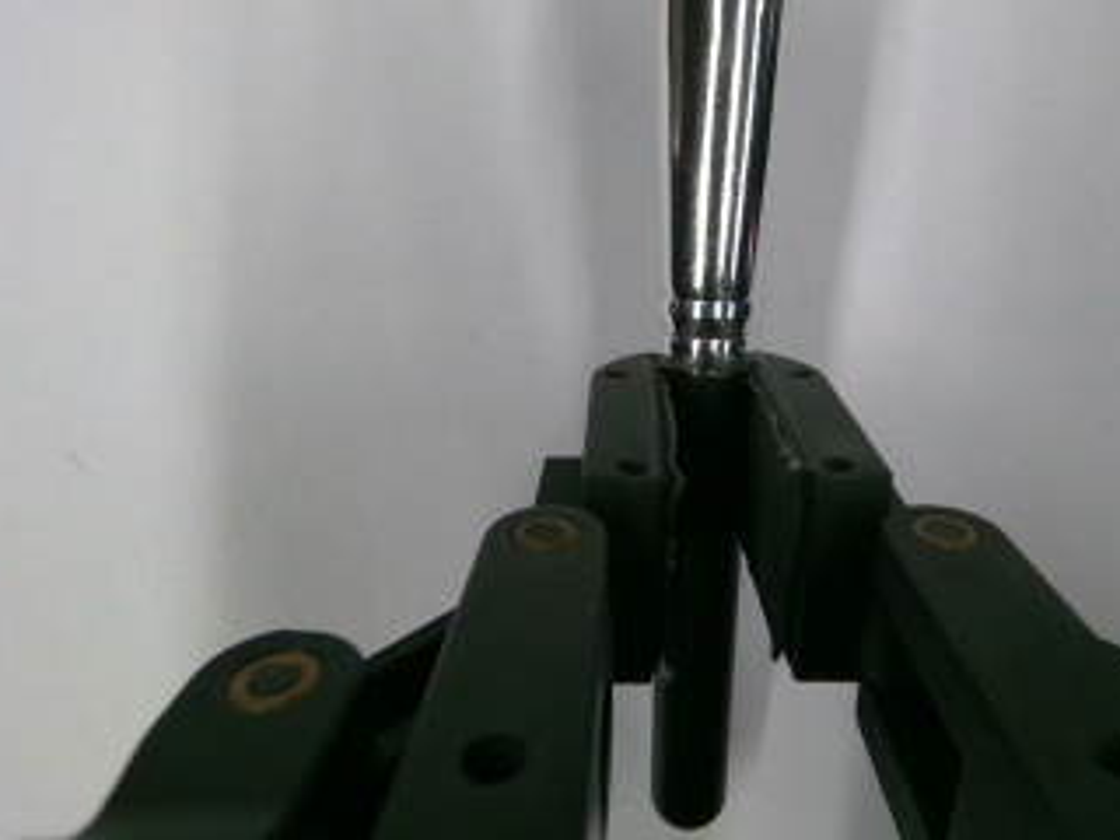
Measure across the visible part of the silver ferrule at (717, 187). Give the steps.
True size ≈ 1.1 cm
Endpoints: (673, 187), (761, 187)
Size in pixels = 761 - 673 = 88 px
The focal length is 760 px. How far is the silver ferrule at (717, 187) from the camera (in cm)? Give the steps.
Distance = focal length · true size / size in pixels = 760 · 1.1 / 88 = 9.5 cm
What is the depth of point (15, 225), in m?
0.126
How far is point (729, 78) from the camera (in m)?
0.086
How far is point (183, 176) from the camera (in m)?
0.125
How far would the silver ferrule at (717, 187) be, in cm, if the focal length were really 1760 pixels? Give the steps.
Distance = focal length · true size / size in pixels = 1760 · 1.1 / 88 = 22.0 cm
